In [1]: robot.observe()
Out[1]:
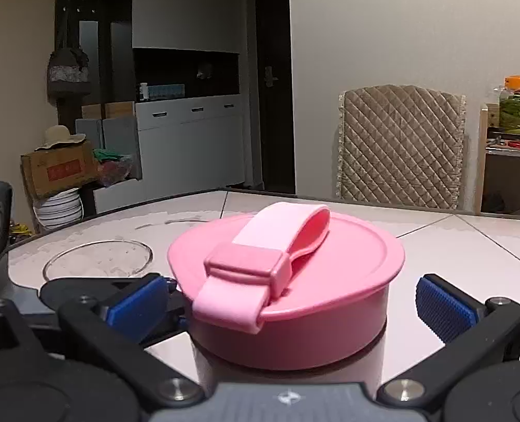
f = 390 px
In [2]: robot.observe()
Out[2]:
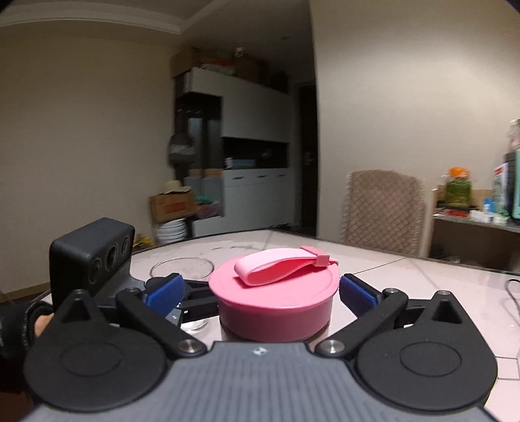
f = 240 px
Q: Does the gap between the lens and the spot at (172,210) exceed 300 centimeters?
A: No
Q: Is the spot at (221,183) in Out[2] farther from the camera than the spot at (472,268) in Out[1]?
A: Yes
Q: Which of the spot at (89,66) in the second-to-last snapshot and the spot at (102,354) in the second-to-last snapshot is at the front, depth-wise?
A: spot at (102,354) in the second-to-last snapshot
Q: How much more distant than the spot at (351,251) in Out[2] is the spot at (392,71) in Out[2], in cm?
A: 43.8
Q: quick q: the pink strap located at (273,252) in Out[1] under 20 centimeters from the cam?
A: Yes
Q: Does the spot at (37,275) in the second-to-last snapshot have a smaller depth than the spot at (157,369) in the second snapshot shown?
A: No
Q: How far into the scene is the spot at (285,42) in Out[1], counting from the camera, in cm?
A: 297.3
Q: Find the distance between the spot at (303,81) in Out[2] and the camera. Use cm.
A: 288.1
